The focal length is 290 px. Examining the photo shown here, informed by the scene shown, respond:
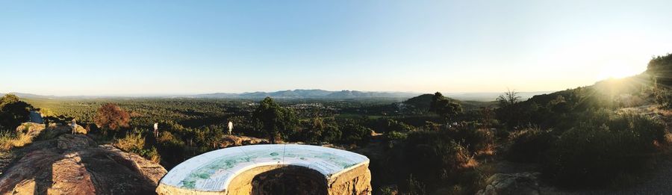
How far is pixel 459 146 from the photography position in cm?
1169

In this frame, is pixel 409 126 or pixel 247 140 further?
pixel 409 126

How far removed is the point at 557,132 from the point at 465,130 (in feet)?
13.4

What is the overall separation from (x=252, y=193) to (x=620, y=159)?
8862 mm

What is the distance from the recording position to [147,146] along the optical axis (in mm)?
15398

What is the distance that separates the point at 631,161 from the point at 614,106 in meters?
11.6

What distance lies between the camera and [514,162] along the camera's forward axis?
10109 mm

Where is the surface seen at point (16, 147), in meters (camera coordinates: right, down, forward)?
(-11.63, 1.82, 10.52)

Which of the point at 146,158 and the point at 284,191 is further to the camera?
the point at 146,158

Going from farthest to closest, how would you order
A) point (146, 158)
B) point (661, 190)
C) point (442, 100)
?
1. point (442, 100)
2. point (146, 158)
3. point (661, 190)

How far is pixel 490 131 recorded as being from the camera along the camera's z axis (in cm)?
1551

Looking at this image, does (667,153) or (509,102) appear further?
(509,102)

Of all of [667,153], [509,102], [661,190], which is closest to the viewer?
[661,190]

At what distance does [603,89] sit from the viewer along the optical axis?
23.2 m

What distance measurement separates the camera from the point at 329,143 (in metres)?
22.5

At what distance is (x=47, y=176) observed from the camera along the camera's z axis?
7.03 m

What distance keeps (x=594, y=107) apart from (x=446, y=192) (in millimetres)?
13248

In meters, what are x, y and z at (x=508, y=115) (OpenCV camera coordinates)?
(12.13, 1.26, 20.31)

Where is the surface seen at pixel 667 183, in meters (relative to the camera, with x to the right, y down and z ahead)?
(6.58, 1.71, 5.75)

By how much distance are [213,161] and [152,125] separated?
4359cm

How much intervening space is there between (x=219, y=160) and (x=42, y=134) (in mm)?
11197

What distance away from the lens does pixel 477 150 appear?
1269 cm

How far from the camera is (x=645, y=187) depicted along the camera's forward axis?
5.75 meters
